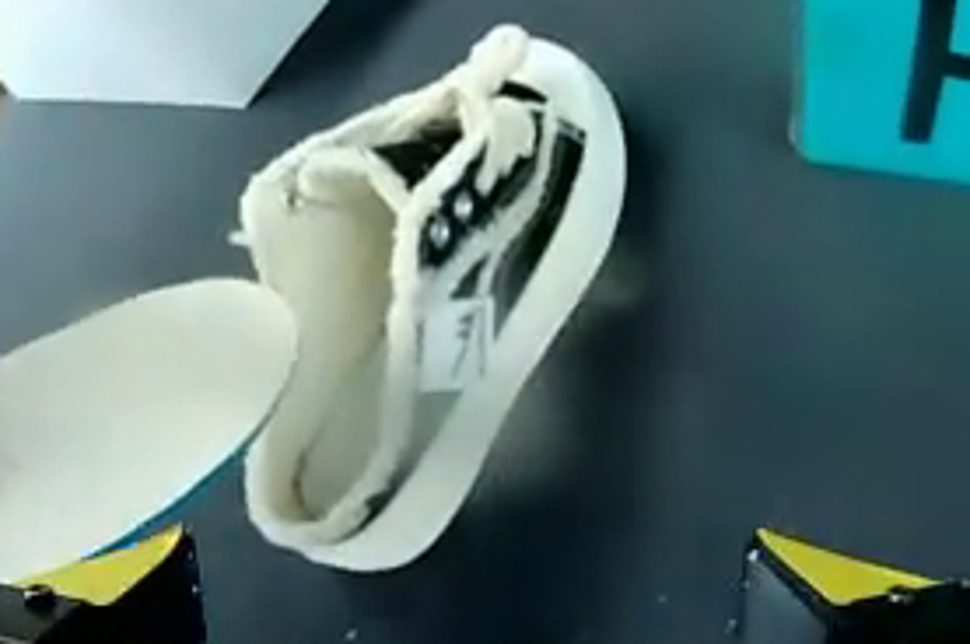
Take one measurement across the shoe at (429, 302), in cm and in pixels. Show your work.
Physical size: about 13.6 cm
Edge pixels: (243, 193), (536, 365)
Size in pixels = sqrt((536 - 243)^2 + (365 - 193)^2) = 340 px
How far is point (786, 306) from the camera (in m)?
0.291
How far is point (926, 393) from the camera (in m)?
0.251
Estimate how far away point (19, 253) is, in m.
0.495
